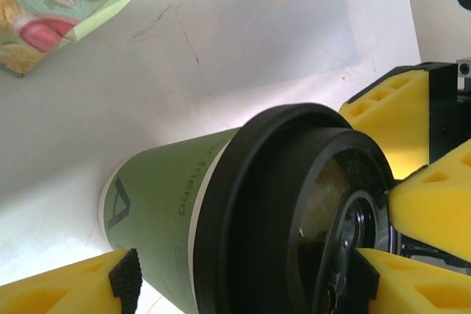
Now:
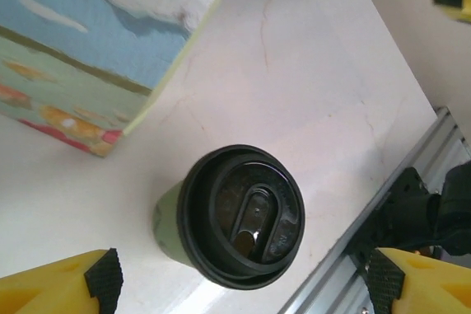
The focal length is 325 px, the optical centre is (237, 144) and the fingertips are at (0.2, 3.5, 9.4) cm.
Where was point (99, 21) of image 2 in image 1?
out of view
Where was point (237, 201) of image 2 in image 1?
[325, 222]
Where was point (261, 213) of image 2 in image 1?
[348, 247]
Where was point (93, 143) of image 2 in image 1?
out of view
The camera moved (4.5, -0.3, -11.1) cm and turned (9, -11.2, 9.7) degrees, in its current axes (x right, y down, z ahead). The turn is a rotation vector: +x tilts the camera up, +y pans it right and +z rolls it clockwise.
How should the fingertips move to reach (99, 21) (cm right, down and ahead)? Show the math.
Same point in image 1: out of view, so can't triangulate
Estimated depth ≈ 11.1 cm
Right of the camera = (x - centre x) * depth / focal length = (99 - 237) * 11.1 / 325 = -4.7 cm
Down from the camera = (y - centre y) * depth / focal length = (21 - 144) * 11.1 / 325 = -4.2 cm
From the fingertips = (right, down, depth) - fingertips = (-4.7, -4.2, 11.1) - (0.2, 3.5, 9.4) = (-4.9, -7.7, 1.7) cm
Between the fingers? no
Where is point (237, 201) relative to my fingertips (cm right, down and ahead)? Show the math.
Same point in image 1: (325, 222)
Lens distortion: small
Without the rotation = (325, 222) rotated by (-9, 11.2, -9.7) degrees = (423, 263)
Shift in x = 423 - 237 = 186 px
Pixels from centre = 423 - 237 = 186 px
Depth = (focal length * move right - pixels from centre * move ahead) / shift = (325 * 4.5 - 186 * (-11.1)) / 186 = (1462.5 - (-2064.6)) / 186 = 3527.1 / 186 = 19.0 cm
Right of the camera = (x - centre x) * depth / focal length = (237 - 237) * 19.0 / 325 = 0.0 cm
Down from the camera = (y - centre y) * depth / focal length = (201 - 144) * 19.0 / 325 = 3.3 cm
From the fingertips = (right, down, depth) - fingertips = (0.0, 3.3, 19.0) - (0.2, 3.5, 9.4) = (-0.2, -0.2, 9.6) cm
Between the fingers? no
